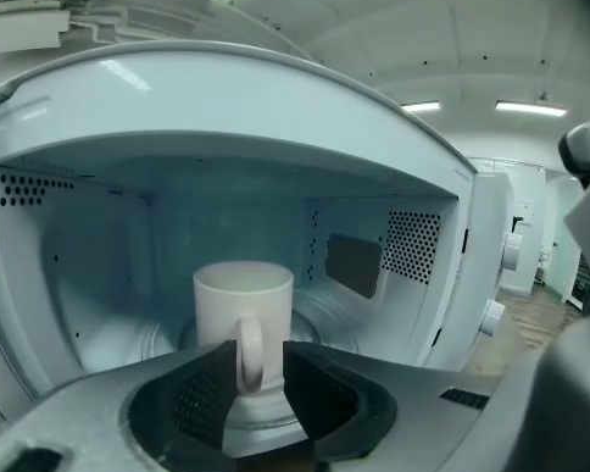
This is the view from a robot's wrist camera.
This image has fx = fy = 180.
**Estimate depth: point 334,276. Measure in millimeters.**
About 286 millimeters.

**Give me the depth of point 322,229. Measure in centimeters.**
About 32.4 centimeters.

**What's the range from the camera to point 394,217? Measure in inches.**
About 7.7 inches.

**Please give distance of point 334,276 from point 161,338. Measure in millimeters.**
About 254 millimeters.

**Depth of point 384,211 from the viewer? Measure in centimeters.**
About 20.7 centimeters.

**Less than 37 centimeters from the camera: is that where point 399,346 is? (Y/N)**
Y.

